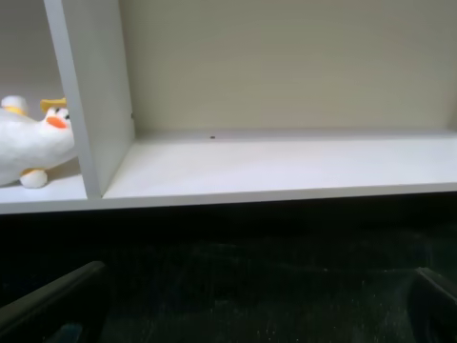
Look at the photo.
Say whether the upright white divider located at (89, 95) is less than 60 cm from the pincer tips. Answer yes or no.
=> yes
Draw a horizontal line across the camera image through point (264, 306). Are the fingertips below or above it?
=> above
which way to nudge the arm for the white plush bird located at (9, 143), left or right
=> left
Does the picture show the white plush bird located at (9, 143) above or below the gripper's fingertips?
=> above
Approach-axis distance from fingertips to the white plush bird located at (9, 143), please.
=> around 18 cm
